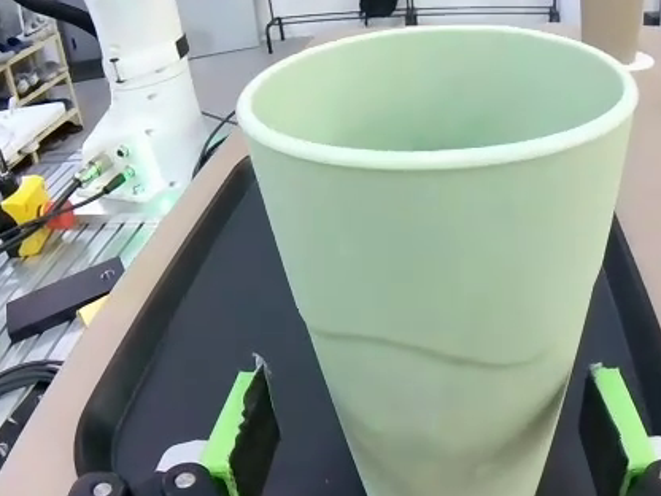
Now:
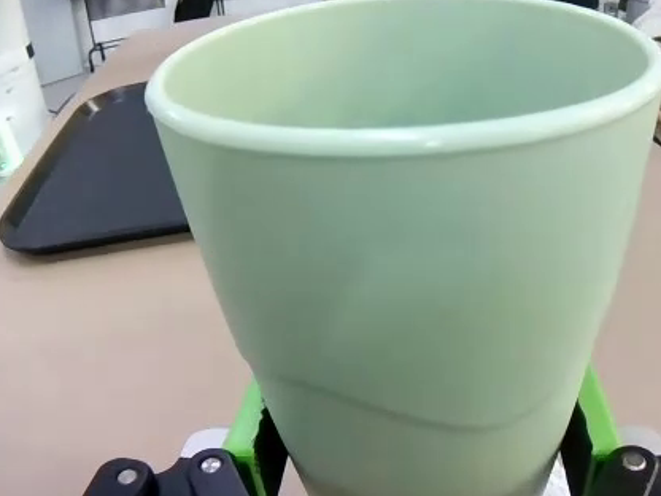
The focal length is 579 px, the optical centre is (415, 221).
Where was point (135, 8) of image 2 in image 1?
out of view
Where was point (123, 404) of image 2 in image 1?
out of view
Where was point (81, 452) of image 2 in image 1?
out of view
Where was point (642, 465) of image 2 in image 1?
on the gripper
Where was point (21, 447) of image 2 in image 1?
out of view
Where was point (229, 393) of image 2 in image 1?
out of view
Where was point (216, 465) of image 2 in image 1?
on the gripper
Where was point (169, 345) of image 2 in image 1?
out of view
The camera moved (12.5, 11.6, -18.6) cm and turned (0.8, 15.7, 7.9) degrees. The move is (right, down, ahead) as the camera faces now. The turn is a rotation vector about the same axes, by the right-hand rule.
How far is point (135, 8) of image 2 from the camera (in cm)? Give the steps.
Same point in image 1: out of view, so can't triangulate
Depth: about 351.1 cm
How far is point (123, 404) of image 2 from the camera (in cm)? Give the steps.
Same point in image 1: out of view, so can't triangulate
Depth: about 24.6 cm
